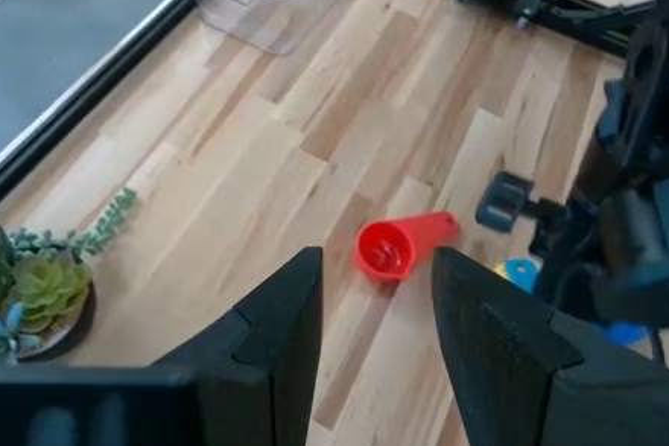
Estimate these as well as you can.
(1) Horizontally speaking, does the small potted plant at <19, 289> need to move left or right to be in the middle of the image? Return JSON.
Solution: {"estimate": "right"}
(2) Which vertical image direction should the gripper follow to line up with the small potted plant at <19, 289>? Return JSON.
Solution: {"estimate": "down"}
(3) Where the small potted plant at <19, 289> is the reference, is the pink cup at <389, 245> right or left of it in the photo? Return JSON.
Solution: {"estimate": "right"}
